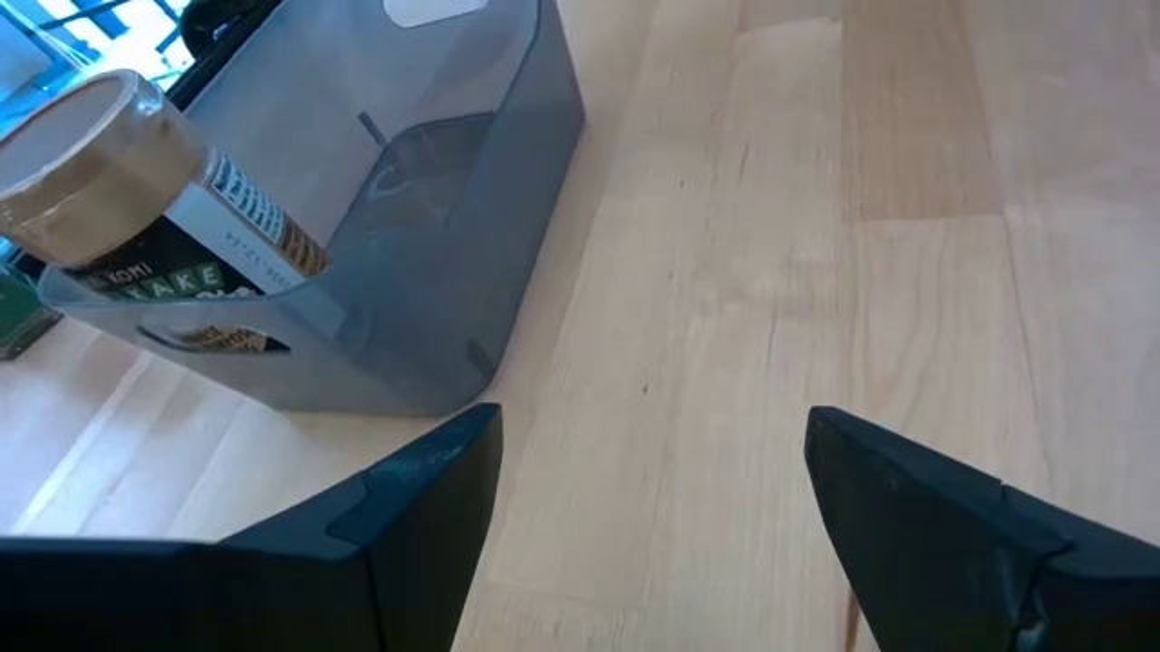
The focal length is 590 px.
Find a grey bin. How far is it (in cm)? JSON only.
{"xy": [401, 127], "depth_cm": 32.6}
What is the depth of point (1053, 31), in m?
0.222
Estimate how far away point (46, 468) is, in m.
0.265
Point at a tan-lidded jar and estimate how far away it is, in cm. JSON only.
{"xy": [131, 205], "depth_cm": 16.0}
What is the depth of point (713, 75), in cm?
27.5
